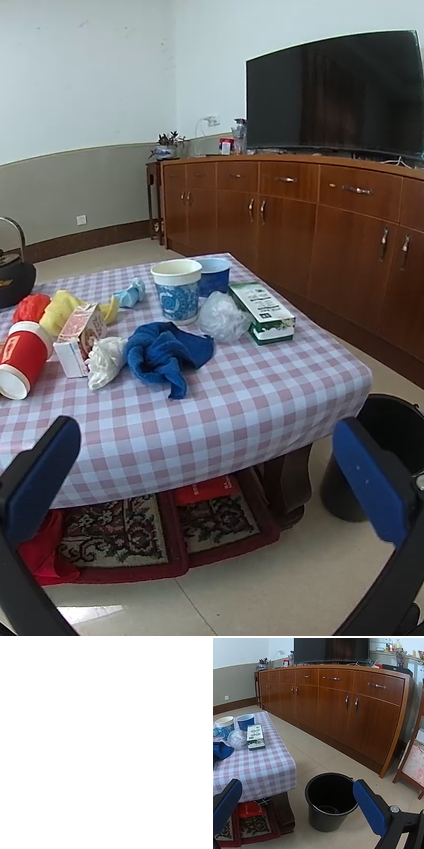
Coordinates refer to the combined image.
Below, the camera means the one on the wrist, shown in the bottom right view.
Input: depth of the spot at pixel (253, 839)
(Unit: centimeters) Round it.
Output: 40 cm
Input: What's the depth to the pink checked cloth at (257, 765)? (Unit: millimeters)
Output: 314 mm
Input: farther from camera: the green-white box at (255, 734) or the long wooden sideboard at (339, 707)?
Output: the long wooden sideboard
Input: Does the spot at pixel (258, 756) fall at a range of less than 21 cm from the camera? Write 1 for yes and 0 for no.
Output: 0
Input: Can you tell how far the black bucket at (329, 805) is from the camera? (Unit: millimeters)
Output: 699 mm
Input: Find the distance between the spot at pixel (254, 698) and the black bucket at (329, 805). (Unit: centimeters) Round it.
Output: 277 cm
